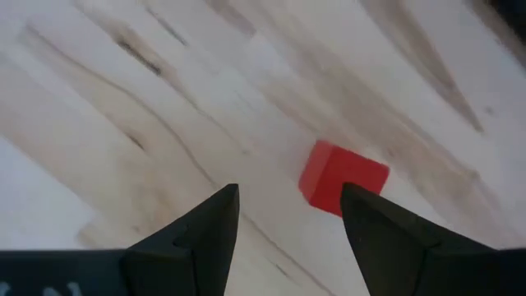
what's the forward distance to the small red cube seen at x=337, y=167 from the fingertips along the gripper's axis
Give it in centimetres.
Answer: 1.1 centimetres
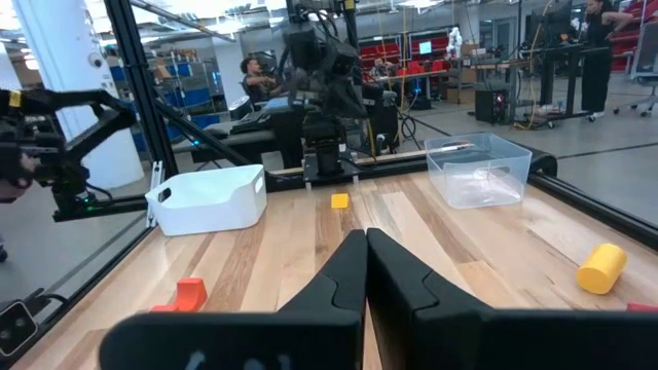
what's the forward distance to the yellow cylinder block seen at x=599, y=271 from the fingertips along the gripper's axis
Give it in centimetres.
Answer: 18.2 centimetres
